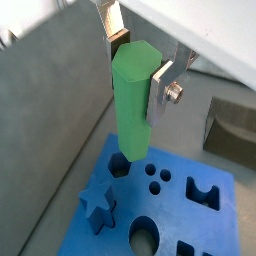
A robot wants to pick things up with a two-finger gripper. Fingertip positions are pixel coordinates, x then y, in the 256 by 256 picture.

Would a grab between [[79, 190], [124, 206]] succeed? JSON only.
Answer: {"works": true}

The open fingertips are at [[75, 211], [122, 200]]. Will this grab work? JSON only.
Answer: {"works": true}

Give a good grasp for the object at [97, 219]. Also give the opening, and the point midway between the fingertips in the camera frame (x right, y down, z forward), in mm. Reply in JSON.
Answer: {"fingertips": [[78, 221], [120, 192]], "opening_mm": 64, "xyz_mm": [-35, 82, 223]}

